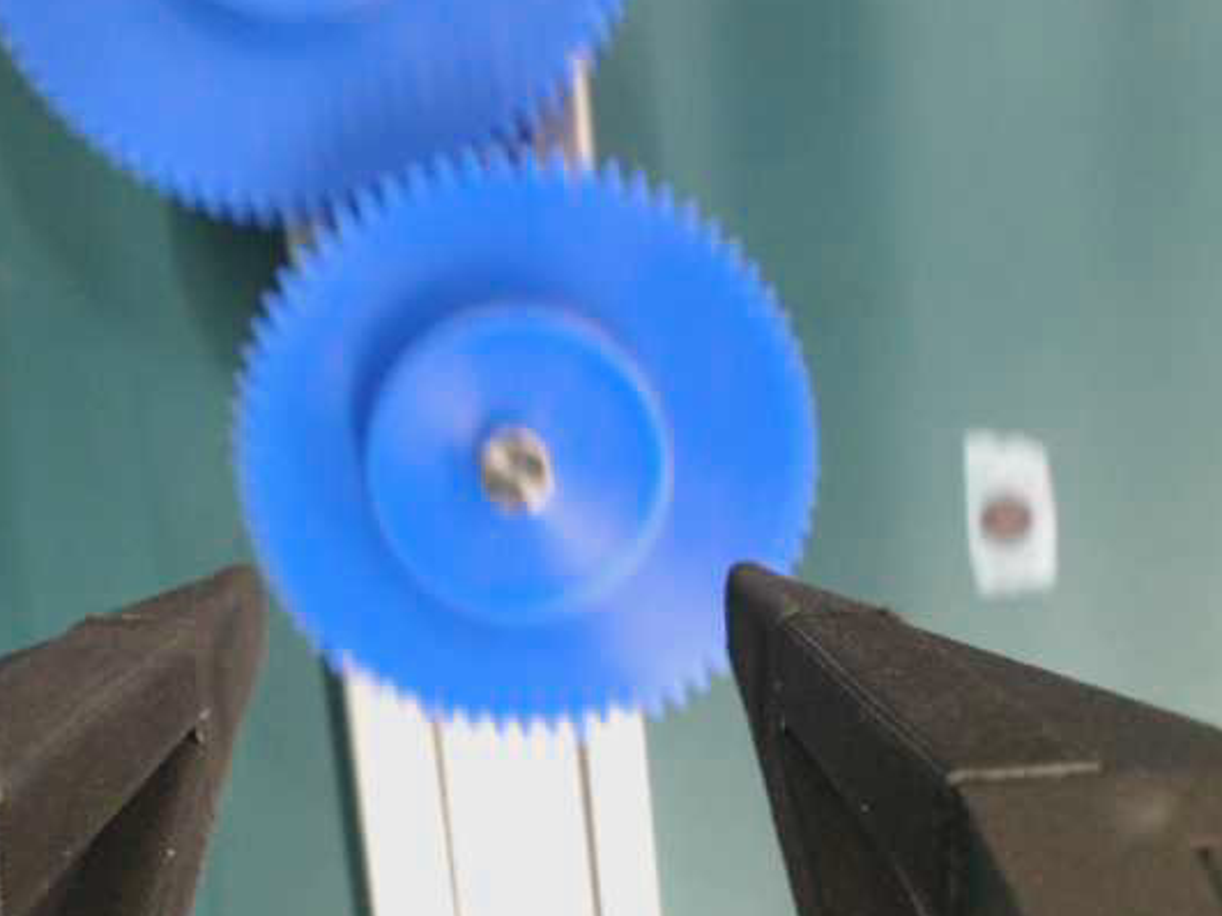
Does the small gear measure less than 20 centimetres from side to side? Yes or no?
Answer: Yes.
